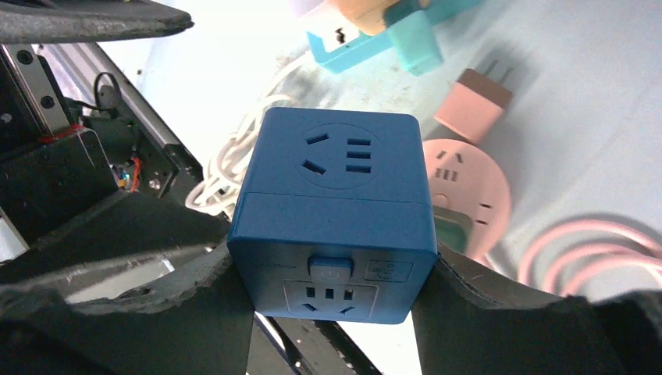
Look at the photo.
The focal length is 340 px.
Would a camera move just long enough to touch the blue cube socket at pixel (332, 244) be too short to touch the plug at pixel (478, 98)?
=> yes
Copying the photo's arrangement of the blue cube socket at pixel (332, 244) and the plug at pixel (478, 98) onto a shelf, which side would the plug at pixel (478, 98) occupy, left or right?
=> right
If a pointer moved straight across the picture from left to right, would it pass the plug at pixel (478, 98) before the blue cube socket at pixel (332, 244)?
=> no
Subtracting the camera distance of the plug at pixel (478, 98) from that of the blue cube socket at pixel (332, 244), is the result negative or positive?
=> negative
